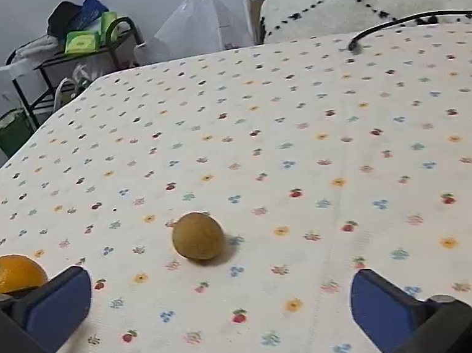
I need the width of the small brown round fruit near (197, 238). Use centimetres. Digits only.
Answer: 2.7
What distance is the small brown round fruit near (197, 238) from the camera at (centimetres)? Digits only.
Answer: 23.6
